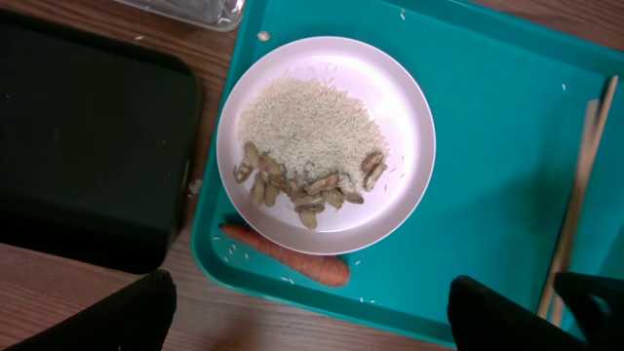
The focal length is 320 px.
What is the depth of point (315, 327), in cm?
33.1
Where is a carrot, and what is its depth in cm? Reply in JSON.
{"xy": [324, 268], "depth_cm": 29.1}
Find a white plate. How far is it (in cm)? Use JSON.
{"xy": [322, 58], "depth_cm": 26.7}
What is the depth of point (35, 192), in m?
0.29
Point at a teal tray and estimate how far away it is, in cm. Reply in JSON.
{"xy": [510, 77], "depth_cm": 27.8}
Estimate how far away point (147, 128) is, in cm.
28.4
